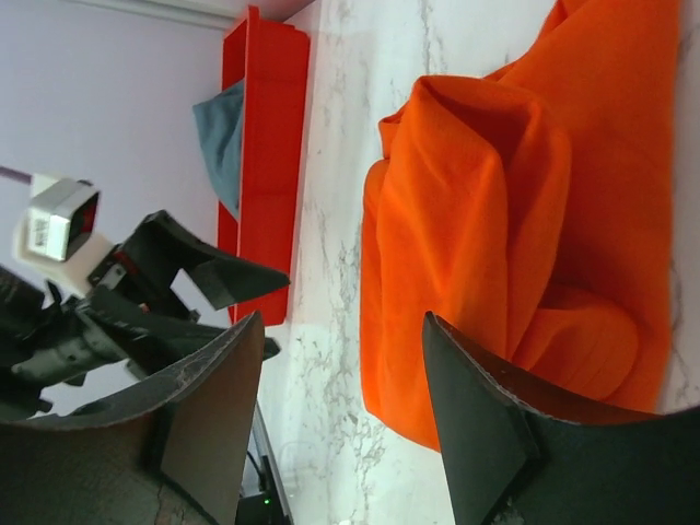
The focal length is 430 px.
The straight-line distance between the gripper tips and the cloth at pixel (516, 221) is 6.9 cm.
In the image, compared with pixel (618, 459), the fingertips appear higher.
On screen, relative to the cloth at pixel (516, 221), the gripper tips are lower.
